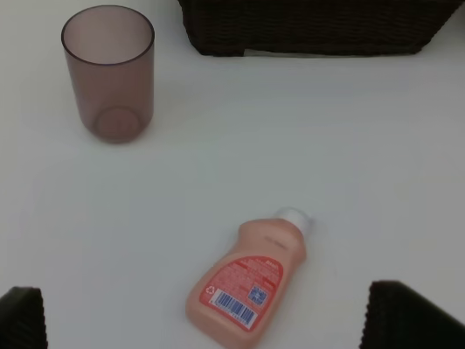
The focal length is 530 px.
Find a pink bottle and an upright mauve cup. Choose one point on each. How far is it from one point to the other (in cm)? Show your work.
Pink bottle: pixel (249, 282), depth ~ 36.2 cm
Upright mauve cup: pixel (109, 73), depth ~ 38.4 cm
Offset across the image ~ 17.7 cm
Depth offset = 38.4 - 36.2 = 2.2 cm
Distance = sqrt(offset across the image**2 + depth offset**2) = sqrt(17.7**2 + 2.2**2) = 17.8 cm
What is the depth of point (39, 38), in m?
0.533
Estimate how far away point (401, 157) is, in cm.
47.1
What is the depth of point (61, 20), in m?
0.550
